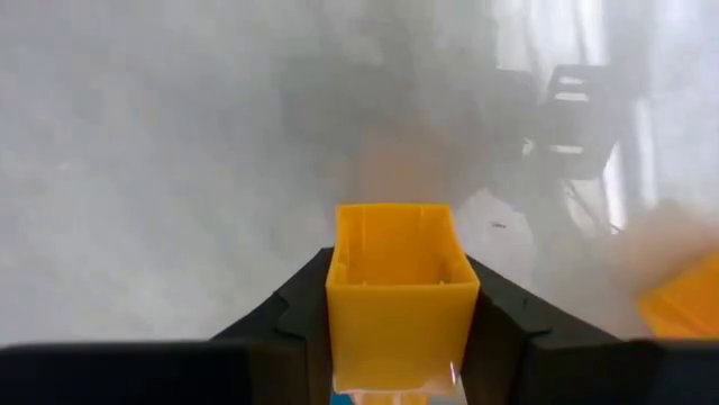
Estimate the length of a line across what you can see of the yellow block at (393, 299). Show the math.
Physical size ≈ 2.9 cm
Edge pixels: (328, 299), (475, 299)
Size in pixels = 475 - 328 = 147 px
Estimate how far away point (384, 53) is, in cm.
10.0
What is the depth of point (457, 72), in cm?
9.9
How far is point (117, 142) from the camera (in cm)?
12.9
